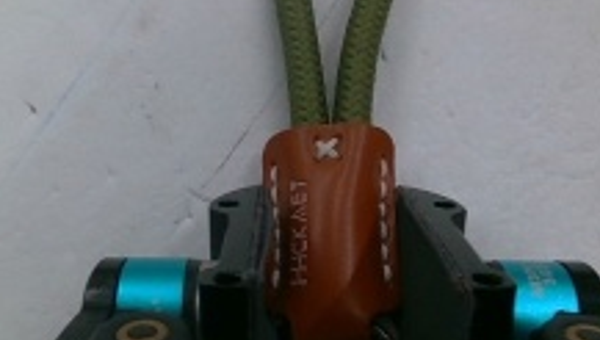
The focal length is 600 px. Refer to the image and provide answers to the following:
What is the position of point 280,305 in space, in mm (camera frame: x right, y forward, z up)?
(-3, 87, -20)

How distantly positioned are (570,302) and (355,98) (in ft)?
0.14

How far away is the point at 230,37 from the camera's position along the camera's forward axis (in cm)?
12.4

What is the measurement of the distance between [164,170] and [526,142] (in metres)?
0.07

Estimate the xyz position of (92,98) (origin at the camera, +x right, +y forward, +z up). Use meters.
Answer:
(-0.042, 0.119, 0.014)

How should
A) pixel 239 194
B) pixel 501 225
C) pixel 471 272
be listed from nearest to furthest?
pixel 471 272, pixel 239 194, pixel 501 225

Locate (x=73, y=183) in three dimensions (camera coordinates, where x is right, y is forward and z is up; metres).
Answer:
(-0.044, 0.114, -0.003)

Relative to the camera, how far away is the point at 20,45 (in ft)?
0.40

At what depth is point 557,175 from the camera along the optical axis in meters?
0.12

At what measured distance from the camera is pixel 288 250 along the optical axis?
8.9 cm

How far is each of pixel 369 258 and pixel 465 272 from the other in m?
0.02

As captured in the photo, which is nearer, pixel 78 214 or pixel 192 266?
pixel 192 266

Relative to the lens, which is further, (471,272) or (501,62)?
(501,62)

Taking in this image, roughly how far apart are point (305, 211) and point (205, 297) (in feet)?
0.08

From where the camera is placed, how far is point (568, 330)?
6.9cm

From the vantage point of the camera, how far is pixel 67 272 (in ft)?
0.36

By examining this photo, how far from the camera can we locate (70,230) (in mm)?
111

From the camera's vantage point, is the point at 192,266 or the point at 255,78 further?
the point at 255,78

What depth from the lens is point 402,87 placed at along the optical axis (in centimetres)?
12.3

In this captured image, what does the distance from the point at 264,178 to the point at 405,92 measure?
42 mm

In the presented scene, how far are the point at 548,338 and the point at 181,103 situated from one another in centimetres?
8.0

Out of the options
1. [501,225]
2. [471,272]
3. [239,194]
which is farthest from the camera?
[501,225]

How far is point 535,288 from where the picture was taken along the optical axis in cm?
7.5
